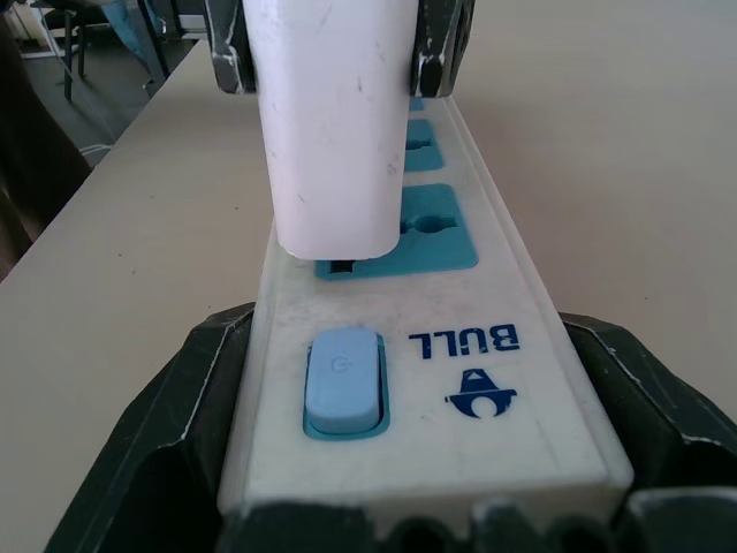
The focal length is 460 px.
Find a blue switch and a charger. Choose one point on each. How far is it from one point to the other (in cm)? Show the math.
Blue switch: at (343, 381), depth ≈ 6.8 cm
Charger: at (334, 126), depth ≈ 6.8 cm
Gap across the image ≈ 3.8 cm
Depth gap = 6.8 - 6.8 = 0.0 cm
Straight-line distance = √(gap across the image² + depth gap²) = √(3.8² + 0.0²) = 3.8 cm
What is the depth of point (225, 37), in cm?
6.6
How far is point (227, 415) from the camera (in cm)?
6.9
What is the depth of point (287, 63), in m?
0.06
